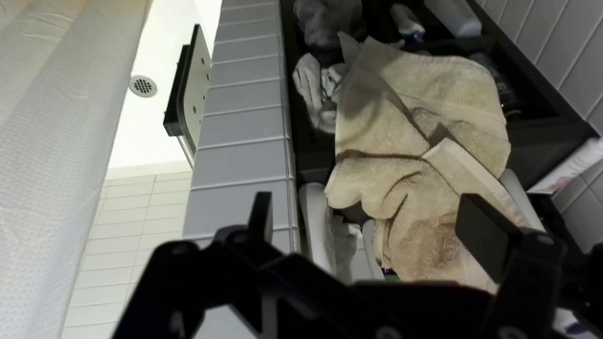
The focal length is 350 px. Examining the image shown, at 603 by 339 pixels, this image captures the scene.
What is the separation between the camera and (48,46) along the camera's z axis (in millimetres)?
770

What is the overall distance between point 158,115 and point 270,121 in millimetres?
1137

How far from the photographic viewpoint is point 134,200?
1.586 meters

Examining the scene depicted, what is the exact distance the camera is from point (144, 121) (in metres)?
1.522

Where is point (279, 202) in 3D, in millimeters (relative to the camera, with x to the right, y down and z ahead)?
(-29, 41, 432)

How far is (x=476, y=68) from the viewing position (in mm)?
505

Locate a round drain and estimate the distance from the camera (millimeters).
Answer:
(143, 86), 1386 millimeters

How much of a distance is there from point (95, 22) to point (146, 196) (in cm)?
92.2

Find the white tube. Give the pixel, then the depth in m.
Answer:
[567,172], 0.511 m

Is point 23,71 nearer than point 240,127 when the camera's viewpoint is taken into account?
No

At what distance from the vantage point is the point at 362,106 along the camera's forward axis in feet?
1.490

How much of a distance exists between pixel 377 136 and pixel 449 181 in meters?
0.115

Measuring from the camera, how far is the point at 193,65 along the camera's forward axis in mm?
756

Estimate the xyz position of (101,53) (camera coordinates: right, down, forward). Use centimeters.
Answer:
(-44.9, -26.0, 77.4)

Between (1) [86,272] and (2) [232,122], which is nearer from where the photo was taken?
(2) [232,122]

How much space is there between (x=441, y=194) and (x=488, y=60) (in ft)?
1.195

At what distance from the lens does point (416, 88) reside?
53.8 cm

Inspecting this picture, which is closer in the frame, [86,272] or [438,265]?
[438,265]

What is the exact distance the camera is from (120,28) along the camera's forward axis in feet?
2.740
